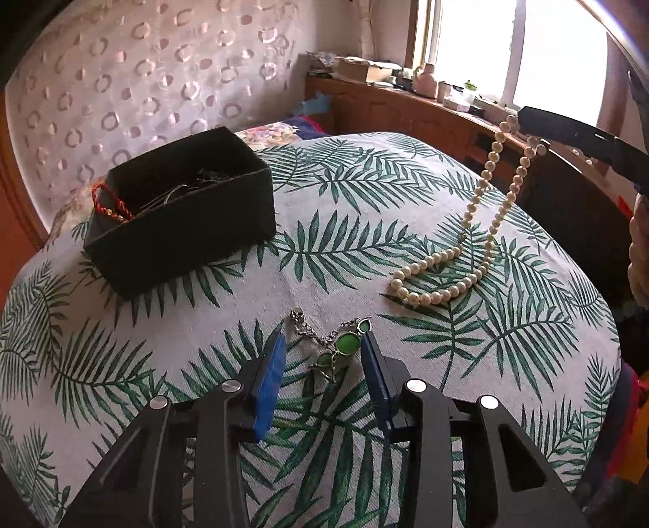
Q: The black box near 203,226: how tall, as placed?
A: About 5.6 cm
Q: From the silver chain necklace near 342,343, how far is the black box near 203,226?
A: About 10.7 cm
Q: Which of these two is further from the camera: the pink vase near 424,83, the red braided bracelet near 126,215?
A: The pink vase
